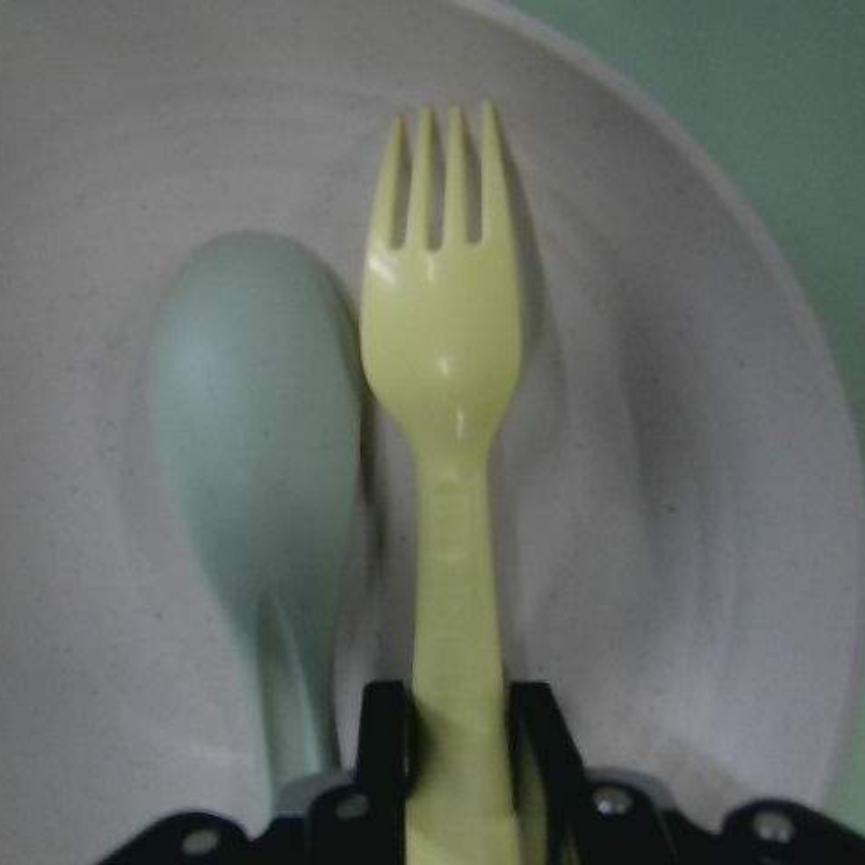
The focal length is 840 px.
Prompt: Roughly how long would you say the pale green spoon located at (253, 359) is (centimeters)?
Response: ~8 cm.

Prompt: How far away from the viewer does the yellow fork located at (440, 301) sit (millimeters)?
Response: ~139 mm.

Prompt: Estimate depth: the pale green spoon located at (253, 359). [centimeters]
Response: ~14 cm.

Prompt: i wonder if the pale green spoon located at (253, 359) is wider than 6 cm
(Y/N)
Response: N.

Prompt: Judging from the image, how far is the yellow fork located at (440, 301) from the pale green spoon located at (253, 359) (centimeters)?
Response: ~3 cm.

